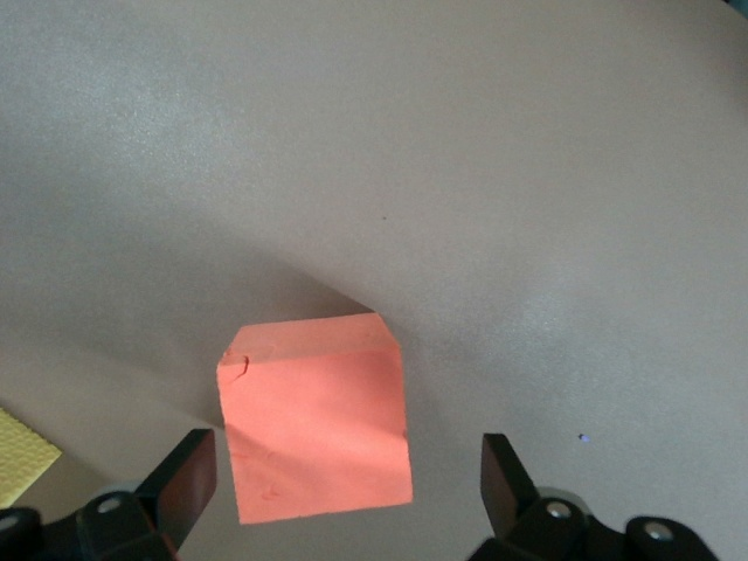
Is the gap between the fingertips and the orange block smaller than 6 cm?
yes
